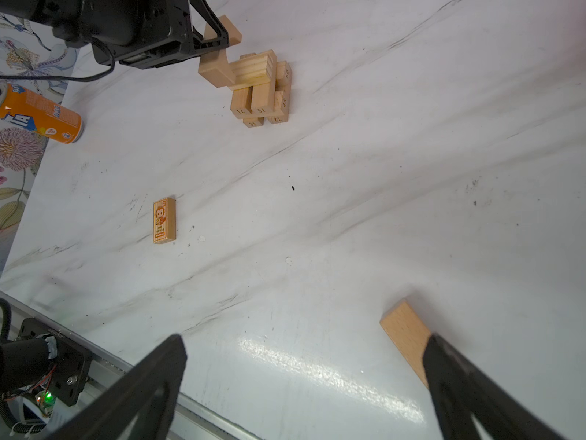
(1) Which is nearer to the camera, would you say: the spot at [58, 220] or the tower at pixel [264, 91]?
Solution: the tower at pixel [264, 91]
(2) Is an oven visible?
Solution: no
